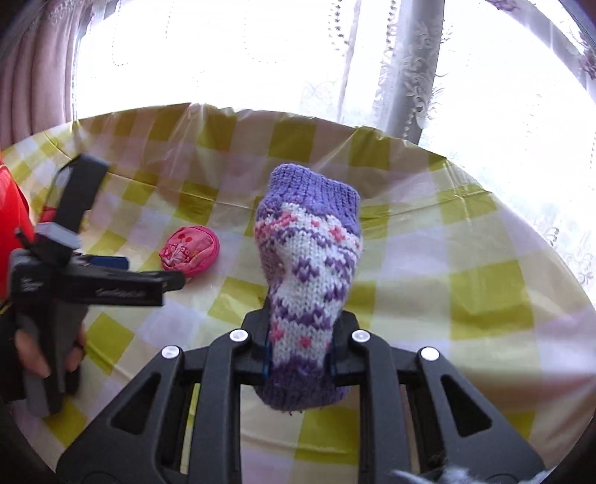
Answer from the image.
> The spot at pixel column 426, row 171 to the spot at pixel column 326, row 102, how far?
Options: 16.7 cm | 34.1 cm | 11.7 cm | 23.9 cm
16.7 cm
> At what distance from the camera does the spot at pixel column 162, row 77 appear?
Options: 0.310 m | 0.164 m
0.310 m
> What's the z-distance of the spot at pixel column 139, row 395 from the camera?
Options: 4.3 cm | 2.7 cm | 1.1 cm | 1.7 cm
4.3 cm
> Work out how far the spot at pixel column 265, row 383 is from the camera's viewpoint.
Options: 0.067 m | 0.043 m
0.067 m
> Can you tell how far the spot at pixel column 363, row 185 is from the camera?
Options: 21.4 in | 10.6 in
10.6 in
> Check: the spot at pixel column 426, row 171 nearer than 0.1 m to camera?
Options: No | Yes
No
